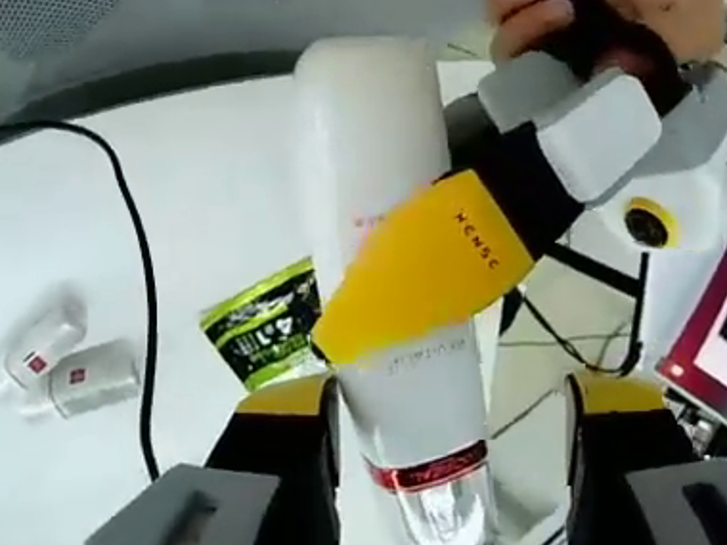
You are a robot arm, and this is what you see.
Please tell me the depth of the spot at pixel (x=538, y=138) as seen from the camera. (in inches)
3.1 in
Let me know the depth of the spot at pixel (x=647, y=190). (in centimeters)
12.4 cm
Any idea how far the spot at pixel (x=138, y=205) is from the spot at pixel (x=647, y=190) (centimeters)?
28.4 cm
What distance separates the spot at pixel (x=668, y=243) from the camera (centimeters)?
13.1 cm
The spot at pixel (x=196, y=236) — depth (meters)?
0.270 m
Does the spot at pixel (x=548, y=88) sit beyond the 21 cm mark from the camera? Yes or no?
no
